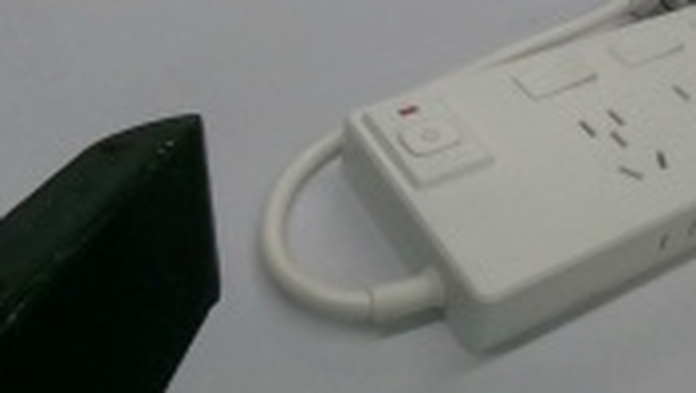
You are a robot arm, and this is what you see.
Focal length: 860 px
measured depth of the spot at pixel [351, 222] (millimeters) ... 283
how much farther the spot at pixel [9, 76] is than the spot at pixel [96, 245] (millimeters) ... 250
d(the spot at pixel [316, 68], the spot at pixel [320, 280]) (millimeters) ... 110
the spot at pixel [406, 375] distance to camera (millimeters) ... 244
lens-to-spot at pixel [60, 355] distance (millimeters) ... 75
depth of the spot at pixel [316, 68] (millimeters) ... 336
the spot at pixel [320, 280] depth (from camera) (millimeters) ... 256
